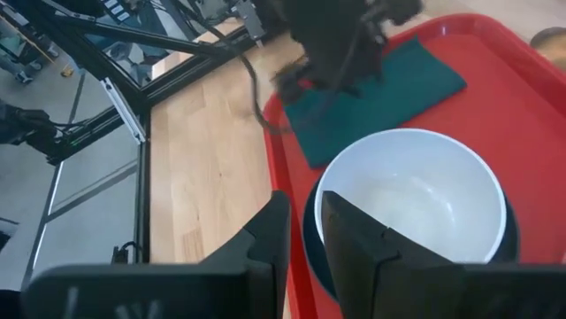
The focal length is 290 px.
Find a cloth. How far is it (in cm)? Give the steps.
Pixel: (419, 82)
Edge pixels: (297, 138), (439, 61)
Apparent span = √((439 - 297)² + (138 - 61)²) = 162 px
Physical span ≈ 22.8 cm
Depth = focal length · physical span / apparent span = 290 · 22.8 / 162 = 40.8 cm
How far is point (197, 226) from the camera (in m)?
0.42
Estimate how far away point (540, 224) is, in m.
0.26
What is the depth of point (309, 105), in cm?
45.4
